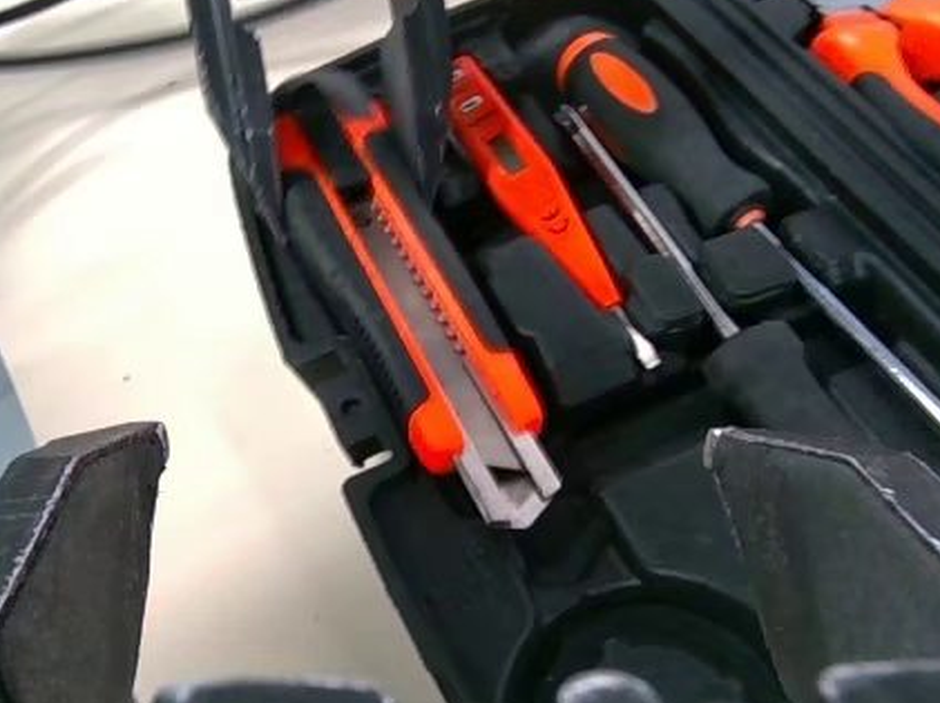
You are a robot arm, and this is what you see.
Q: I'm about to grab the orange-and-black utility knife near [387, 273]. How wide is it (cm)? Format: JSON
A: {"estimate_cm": 3.0}
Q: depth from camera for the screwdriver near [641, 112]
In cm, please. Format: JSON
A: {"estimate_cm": 23.1}
